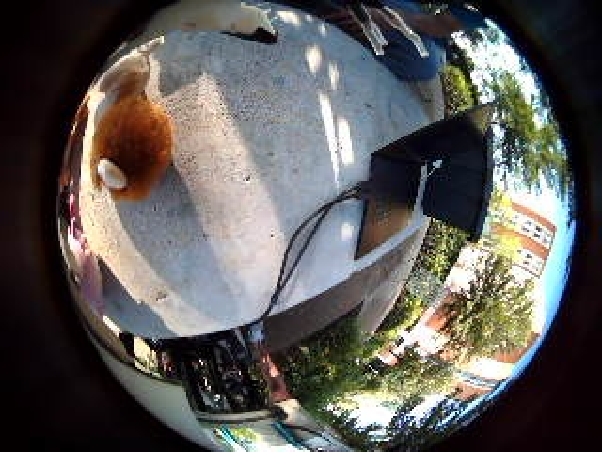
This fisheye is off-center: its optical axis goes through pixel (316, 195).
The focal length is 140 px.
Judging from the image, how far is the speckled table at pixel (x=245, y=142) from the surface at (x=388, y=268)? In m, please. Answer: 2.494 metres.
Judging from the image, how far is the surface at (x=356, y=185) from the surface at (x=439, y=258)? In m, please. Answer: 4.602 metres.
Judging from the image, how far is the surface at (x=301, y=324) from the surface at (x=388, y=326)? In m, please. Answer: 5.110 metres.
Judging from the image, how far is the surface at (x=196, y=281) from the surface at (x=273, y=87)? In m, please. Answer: 0.265 metres.
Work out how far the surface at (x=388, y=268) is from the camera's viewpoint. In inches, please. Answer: 79.6 inches.
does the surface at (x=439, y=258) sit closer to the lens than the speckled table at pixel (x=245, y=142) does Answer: No.
